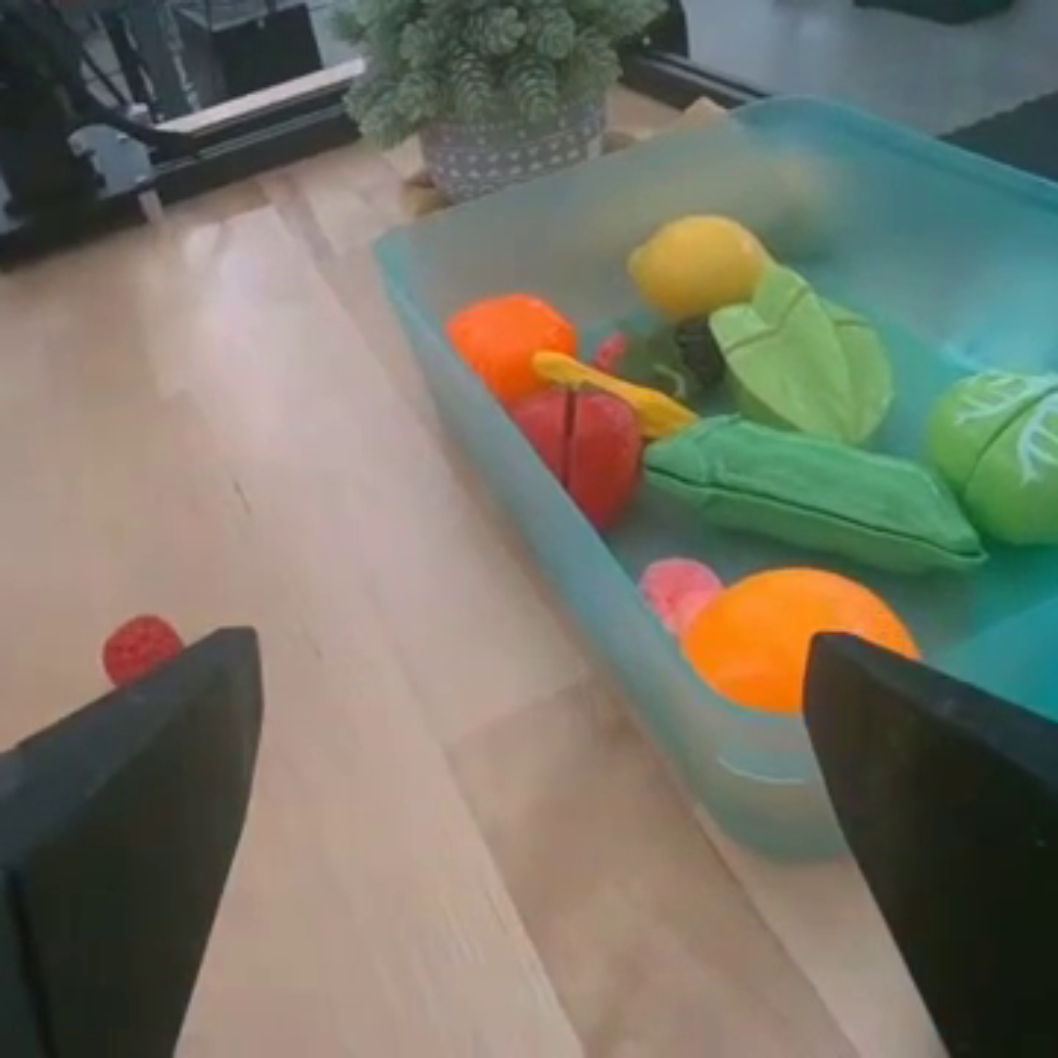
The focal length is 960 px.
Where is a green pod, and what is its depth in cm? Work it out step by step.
Location: (789, 486)
Edge pixels: (649, 450), (976, 536)
Apparent size = sqrt((976 - 649)^2 + (536 - 450)^2) = 338 px
Real size: about 9.3 cm
Distance = focal length * real size / apparent size = 960 * 9.3 / 338 = 26.4 cm
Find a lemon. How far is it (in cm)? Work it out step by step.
Location: (697, 265)
Edge pixels: (654, 308), (746, 226)
Apparent size = sqrt((746 - 654)^2 + (308 - 226)^2) = 123 px
Real size: about 4.5 cm
Distance = focal length * real size / apparent size = 960 * 4.5 / 123 = 35.1 cm
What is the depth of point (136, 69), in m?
2.243
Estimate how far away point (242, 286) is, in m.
0.510
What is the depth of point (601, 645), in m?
0.270
